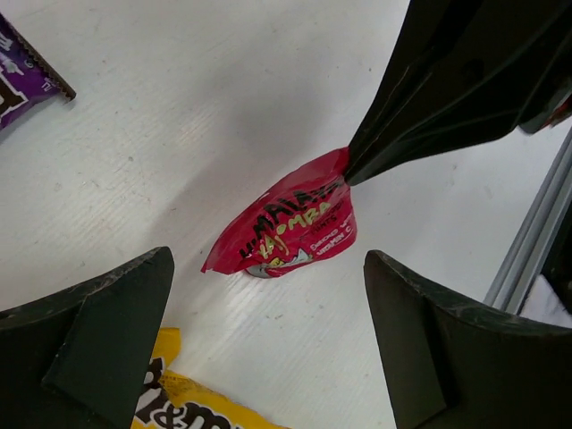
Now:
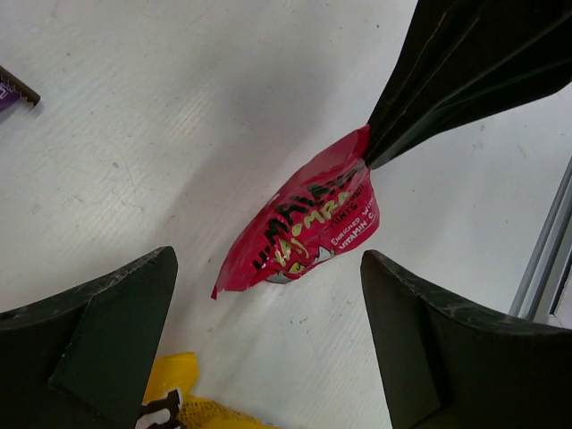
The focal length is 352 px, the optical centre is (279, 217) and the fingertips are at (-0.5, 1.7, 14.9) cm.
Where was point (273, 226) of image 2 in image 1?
[261, 222]
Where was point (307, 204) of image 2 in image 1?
[292, 207]
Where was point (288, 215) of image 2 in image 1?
[275, 215]
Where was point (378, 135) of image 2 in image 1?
[356, 155]
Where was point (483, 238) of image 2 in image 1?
[450, 263]
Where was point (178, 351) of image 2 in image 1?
[165, 326]
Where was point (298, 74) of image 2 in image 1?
[297, 102]
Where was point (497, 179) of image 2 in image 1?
[465, 213]
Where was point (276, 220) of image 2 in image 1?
[264, 217]
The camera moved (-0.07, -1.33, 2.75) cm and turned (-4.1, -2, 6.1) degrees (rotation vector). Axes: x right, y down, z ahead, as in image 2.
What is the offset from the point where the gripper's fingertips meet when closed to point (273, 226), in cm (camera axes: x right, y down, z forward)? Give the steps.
In image 1: (261, 222)
Lens distortion: small
Without the rotation = (261, 222) rotated by (4.1, 2, -6.1) degrees = (273, 198)
Disparity in y = 198 − 226 = -28 px
Pixels from centre = 198 − 217 = -19 px
Depth = (focal length × move down − pixels from centre × move ahead) ÷ disparity = (352 × (-1.33) − (-19) × 2.75) ÷ (-28) = (-468.16 − (-52.25)) ÷ (-28) = -415.91 ÷ (-28) = 14.9 cm
Right of the camera = (x − centre x) × depth ÷ focal length = (273 − 279) × 14.9 ÷ 352 = -0.3 cm
Down from the camera = (y − centre y) × depth ÷ focal length = (226 − 217) × 14.9 ÷ 352 = 0.4 cm
Offset = (right, down, depth) − fingertips = (-0.3, 0.4, 14.9) − (-0.5, 1.7, 14.9) = (0.2, -1.3, 0.0) cm
Is that point where the fingertips would close? maybe
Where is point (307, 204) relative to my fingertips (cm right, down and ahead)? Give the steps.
In image 1: (292, 207)
Lens distortion: small
Without the rotation = (292, 207) rotated by (4.1, 2, -6.1) degrees = (302, 180)
Disparity in y = 180 − 204 = -24 px
Pixels from centre = 180 − 217 = -37 px
Depth = (focal length × move down − pixels from centre × move ahead) ÷ disparity = (352 × (-1.33) − (-37) × 2.75) ÷ (-24) = (-468.16 − (-101.75)) ÷ (-24) = -366.41 ÷ (-24) = 15.3 cm
Right of the camera = (x − centre x) × depth ÷ focal length = (307 − 279) × 15.3 ÷ 352 = 1.2 cm
Down from the camera = (y − centre y) × depth ÷ focal length = (204 − 217) × 15.3 ÷ 352 = -0.6 cm
Offset = (right, down, depth) − fingertips = (1.2, -0.6, 15.3) − (-0.5, 1.7, 14.9) = (1.7, -2.3, 0.4) cm
Is that point where the fingertips would close? no
